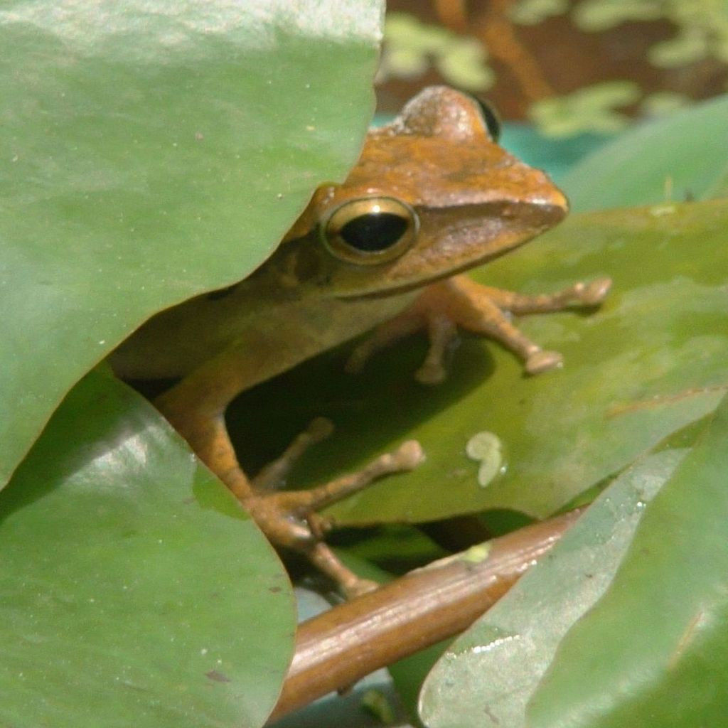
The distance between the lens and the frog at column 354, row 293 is 0.115 meters.
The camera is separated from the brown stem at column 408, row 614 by 0.098 meters.
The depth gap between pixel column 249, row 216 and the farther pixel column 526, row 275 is 0.031 meters.
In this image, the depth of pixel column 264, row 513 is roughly 0.115 meters.
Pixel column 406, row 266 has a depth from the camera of 0.113 meters.
